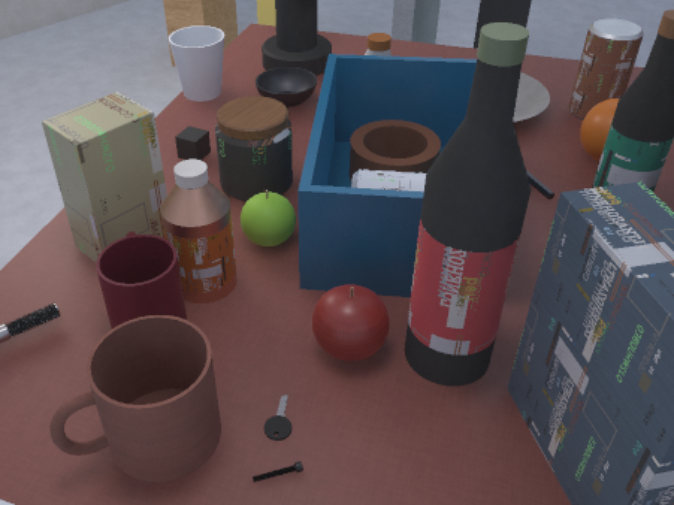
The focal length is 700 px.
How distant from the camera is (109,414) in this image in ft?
1.60

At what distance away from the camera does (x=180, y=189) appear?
62.5 cm

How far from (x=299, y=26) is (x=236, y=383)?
2.069 feet

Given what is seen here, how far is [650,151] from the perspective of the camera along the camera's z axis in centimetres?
72.1

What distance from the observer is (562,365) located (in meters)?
0.51

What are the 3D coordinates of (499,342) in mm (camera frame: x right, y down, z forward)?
(148, 83, 656)

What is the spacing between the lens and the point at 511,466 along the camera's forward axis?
1.818 feet

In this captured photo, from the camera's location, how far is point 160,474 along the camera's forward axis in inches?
20.62

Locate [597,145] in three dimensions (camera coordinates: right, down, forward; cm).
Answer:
(31.0, -12.9, 86.5)

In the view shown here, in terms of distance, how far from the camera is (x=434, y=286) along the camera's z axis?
554 millimetres

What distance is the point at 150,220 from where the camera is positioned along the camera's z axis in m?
0.73

